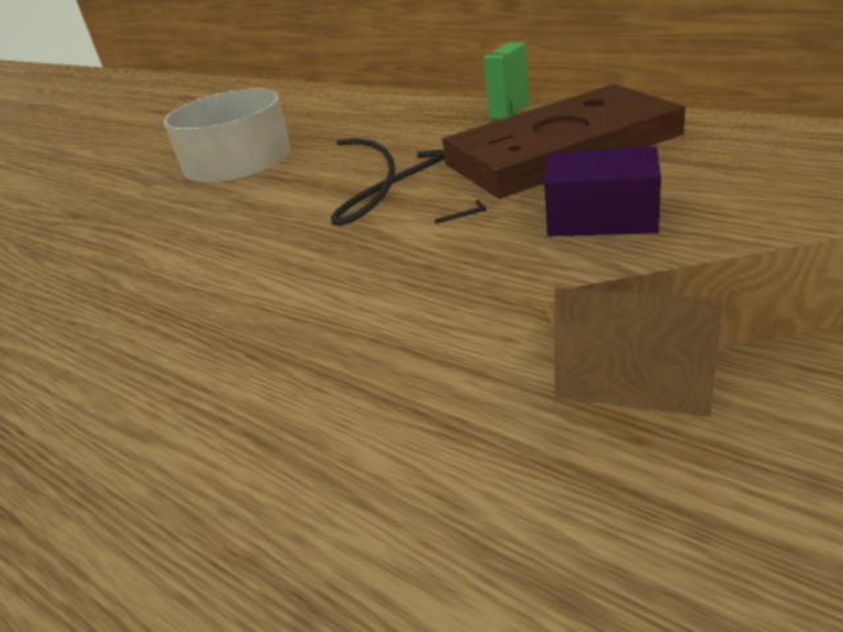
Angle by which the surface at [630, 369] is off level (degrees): 79
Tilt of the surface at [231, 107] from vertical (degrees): 0
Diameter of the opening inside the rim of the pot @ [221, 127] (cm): 9.9
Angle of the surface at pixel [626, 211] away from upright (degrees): 0
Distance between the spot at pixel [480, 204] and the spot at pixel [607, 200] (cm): 9.9
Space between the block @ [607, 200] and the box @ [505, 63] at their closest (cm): 17.9
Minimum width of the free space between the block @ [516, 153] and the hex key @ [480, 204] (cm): 1.3
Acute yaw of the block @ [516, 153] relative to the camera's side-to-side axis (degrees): 25
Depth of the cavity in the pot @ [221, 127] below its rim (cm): 4.3
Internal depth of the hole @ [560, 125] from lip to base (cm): 0.5
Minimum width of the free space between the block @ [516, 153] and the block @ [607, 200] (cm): 3.1
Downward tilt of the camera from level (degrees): 34
